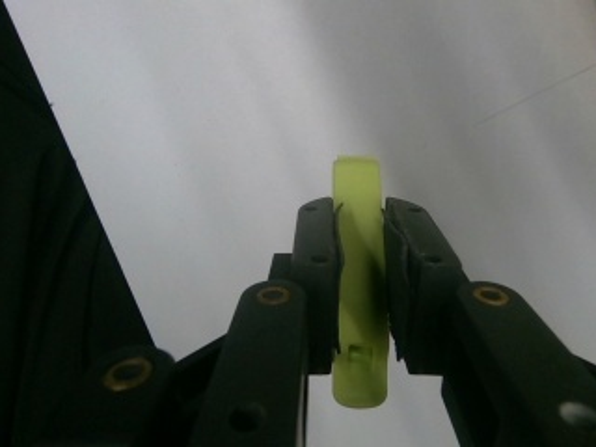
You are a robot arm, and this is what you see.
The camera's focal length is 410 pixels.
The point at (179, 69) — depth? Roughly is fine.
approximately 241mm
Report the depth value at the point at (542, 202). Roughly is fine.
approximately 213mm
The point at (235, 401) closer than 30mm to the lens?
no
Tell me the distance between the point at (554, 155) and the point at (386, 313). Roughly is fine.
approximately 182mm
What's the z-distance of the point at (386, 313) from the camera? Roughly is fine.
approximately 93mm
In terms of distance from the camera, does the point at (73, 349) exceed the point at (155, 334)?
yes
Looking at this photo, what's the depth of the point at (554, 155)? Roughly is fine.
approximately 214mm
